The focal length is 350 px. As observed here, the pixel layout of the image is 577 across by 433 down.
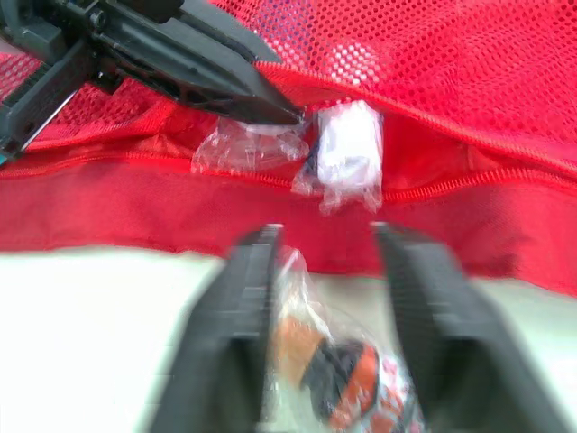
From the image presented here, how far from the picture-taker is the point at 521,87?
0.487 feet

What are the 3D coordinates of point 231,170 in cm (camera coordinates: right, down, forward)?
(-2.5, -2.0, 15.1)

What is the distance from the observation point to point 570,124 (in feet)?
0.461

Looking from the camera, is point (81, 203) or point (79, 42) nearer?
point (79, 42)

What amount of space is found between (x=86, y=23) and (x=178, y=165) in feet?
0.210

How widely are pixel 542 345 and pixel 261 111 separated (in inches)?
4.98

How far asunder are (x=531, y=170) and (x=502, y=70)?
0.054 meters

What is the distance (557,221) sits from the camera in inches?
4.85

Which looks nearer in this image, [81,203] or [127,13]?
[127,13]

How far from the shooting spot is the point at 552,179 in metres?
0.125

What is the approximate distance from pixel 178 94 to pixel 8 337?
121mm

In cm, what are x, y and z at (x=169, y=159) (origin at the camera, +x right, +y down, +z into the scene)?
(-5.5, -2.7, 16.1)

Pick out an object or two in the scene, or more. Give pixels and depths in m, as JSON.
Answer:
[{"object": "white wrapped packet", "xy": [347, 149], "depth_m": 0.121}, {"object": "bagged little bottle", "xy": [343, 380], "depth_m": 0.107}]

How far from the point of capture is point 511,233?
0.395 feet

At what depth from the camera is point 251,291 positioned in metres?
0.067

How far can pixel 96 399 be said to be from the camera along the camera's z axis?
0.129 meters

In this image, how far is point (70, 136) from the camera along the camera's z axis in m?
0.166
